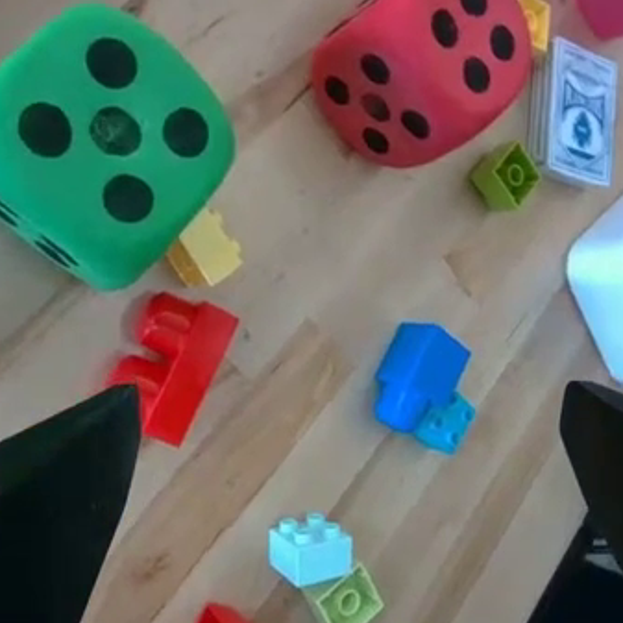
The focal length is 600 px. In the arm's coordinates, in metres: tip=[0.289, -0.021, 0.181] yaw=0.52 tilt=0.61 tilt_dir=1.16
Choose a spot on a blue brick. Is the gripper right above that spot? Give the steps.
Blue brick: at (311, 561)
Going straight down, the gripper lands at: (124, 342)
Offset right in the image: about 0.083 m
Offset up in the image: about -0.110 m
Image right, in the arm's axes = (cos(yaw), sin(yaw)) = (cos(0.52), sin(0.52)) = (0.868, 0.497)
Image up, in the arm's axes = (-sin(yaw), cos(yaw)) = (-0.497, 0.868)
Move = offset right * image right + offset up * image up = 0.083 * (0.868, 0.497) + (-0.110) * (-0.497, 0.868) = (0.127, -0.054) m
Goal = tip + move = (0.289, -0.021) + (0.127, -0.054) = (0.416, -0.075) m
Distance to move = sqrt(0.127^2 + (-0.054)^2) = 0.138 m
Lined up (within 0.02 m)? 0.138 >= 0.02, so no
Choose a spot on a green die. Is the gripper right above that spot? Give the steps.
Green die: at (89, 139)
Going straight down, the gripper lands at: (124, 342)
Offset right in the image: about -0.028 m
Offset up in the image: about 0.072 m
Image right, in the arm's axes = (cos(yaw), sin(yaw)) = (cos(0.52), sin(0.52)) = (0.868, 0.497)
Image up, in the arm's axes = (-sin(yaw), cos(yaw)) = (-0.497, 0.868)
Move = offset right * image right + offset up * image up = -0.028 * (0.868, 0.497) + 0.072 * (-0.497, 0.868) = (-0.060, 0.049) m
Goal = tip + move = (0.289, -0.021) + (-0.060, 0.049) = (0.229, 0.028) m
Distance to move = sqrt((-0.060)^2 + 0.049^2) = 0.077 m
Lined up (within 0.02 m)? 0.077 >= 0.02, so no
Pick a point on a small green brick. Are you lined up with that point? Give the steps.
Small green brick: at (344, 601)
Going straight down, the gripper lands at: (124, 342)
Offset right in the image: about 0.111 m
Offset up in the image: about -0.143 m
Image right, in the arm's axes = (cos(yaw), sin(yaw)) = (cos(0.52), sin(0.52)) = (0.868, 0.497)
Image up, in the arm's axes = (-sin(yaw), cos(yaw)) = (-0.497, 0.868)
Move = offset right * image right + offset up * image up = 0.111 * (0.868, 0.497) + (-0.143) * (-0.497, 0.868) = (0.167, -0.069) m
Goal = tip + move = (0.289, -0.021) + (0.167, -0.069) = (0.456, -0.090) m
Distance to move = sqrt(0.167^2 + (-0.069)^2) = 0.181 m
Lined up (within 0.02 m)? 0.181 >= 0.02, so no
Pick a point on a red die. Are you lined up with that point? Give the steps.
Red die: at (422, 65)
Going straight down, the gripper lands at: (124, 342)
Offset right in the image: about 0.114 m
Offset up in the image: about 0.123 m
Image right, in the arm's axes = (cos(yaw), sin(yaw)) = (cos(0.52), sin(0.52)) = (0.868, 0.497)
Image up, in the arm's axes = (-sin(yaw), cos(yaw)) = (-0.497, 0.868)
Move = offset right * image right + offset up * image up = 0.114 * (0.868, 0.497) + 0.123 * (-0.497, 0.868) = (0.038, 0.163) m
Goal = tip + move = (0.289, -0.021) + (0.038, 0.163) = (0.327, 0.142) m
Distance to move = sqrt(0.038^2 + 0.163^2) = 0.167 m
Lined up (within 0.02 m)? 0.167 >= 0.02, so no
